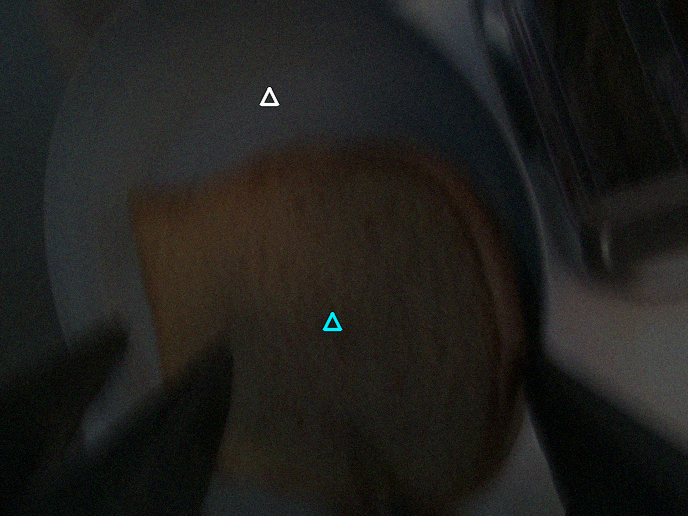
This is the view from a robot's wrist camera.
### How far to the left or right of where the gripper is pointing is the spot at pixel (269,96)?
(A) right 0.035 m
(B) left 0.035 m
(B)

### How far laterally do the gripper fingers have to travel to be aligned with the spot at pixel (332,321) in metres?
left 0.011 m

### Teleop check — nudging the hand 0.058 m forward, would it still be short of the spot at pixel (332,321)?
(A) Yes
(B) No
(B)

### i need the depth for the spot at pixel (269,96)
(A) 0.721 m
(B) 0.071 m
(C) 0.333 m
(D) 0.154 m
(D)

